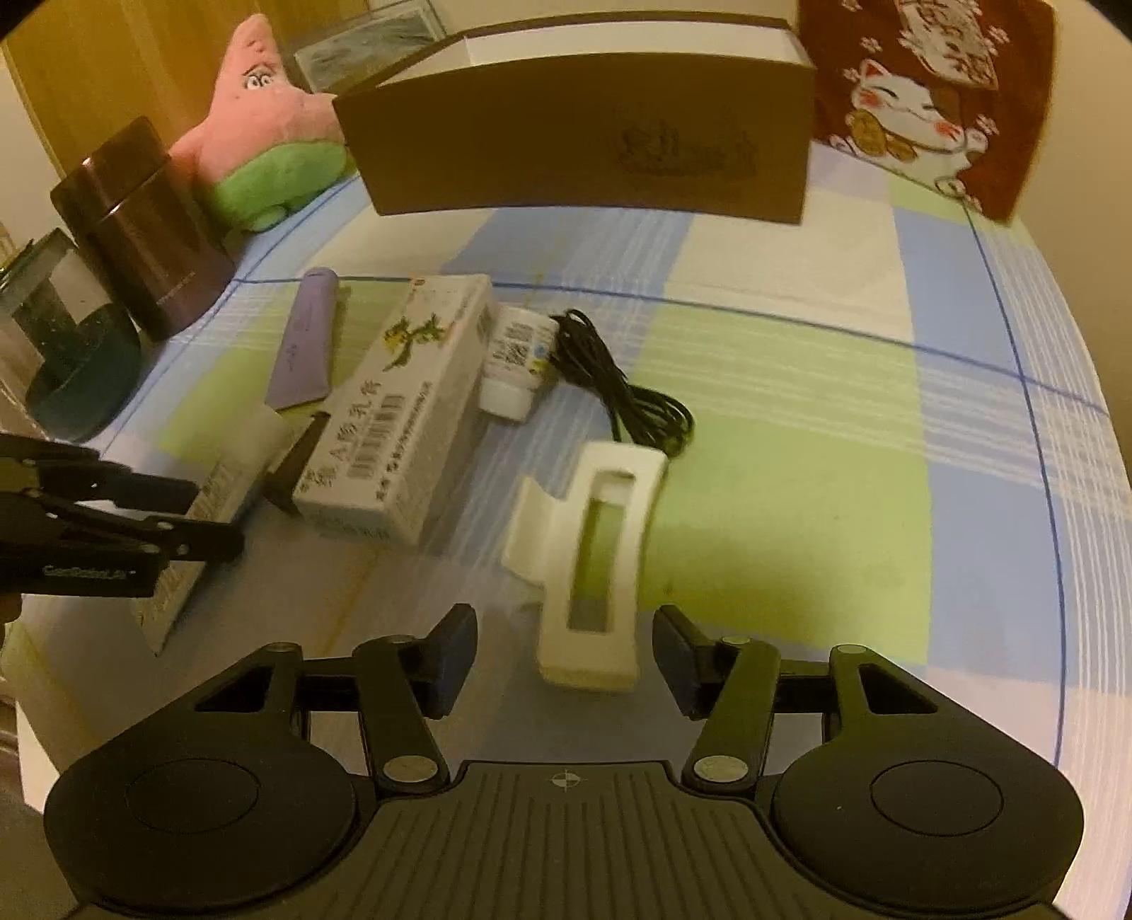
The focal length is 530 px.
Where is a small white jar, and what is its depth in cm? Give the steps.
Pixel: (517, 354)
Edges: (505, 420), (533, 310)
Span in the image = √((533 - 505)² + (420 - 310)²) = 114 px
Actual span ≈ 5.1 cm
Depth = focal length × actual span / span in the image = 530 × 5.1 / 114 = 23.7 cm
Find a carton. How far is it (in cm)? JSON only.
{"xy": [404, 397], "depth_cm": 18.4}
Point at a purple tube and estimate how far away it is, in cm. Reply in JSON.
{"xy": [308, 340], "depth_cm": 28.9}
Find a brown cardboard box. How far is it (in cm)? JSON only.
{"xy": [588, 135], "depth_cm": 29.3}
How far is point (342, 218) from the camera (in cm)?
41.1
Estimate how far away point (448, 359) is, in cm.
19.4
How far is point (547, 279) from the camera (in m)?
0.306
